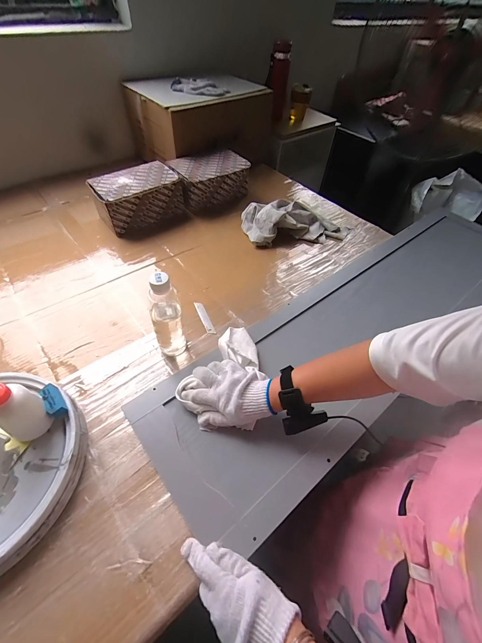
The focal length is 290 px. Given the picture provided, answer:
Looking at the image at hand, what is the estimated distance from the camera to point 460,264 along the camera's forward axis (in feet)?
2.762

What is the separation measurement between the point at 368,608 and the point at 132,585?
32.1 cm

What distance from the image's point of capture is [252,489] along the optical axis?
0.439 metres

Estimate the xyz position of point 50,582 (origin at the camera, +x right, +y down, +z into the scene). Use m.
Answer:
(-0.244, 0.334, 0.366)

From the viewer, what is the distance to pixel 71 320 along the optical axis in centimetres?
64.0

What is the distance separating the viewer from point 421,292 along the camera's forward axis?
0.789 m

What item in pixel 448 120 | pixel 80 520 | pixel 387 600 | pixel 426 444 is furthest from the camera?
pixel 448 120

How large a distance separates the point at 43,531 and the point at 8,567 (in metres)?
0.047

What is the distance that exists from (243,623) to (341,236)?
35.10 inches

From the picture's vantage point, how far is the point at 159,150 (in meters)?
1.052

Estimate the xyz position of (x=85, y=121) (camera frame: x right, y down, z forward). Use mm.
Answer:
(-596, -764, 1091)

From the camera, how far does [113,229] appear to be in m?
0.851

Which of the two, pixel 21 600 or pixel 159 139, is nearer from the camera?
pixel 21 600

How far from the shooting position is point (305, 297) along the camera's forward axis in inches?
28.17

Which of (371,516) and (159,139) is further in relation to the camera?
(159,139)

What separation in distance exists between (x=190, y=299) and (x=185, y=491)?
0.415 m

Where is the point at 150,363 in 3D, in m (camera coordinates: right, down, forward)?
(-0.183, 0.085, 0.579)

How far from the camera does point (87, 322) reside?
63.9 centimetres

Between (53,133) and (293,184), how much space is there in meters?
0.945

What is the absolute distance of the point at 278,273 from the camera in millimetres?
779

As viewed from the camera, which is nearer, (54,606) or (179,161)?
(54,606)

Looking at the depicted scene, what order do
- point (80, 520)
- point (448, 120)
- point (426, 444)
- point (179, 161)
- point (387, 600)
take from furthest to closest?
point (448, 120), point (179, 161), point (426, 444), point (80, 520), point (387, 600)

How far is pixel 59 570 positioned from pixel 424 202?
223.7 centimetres
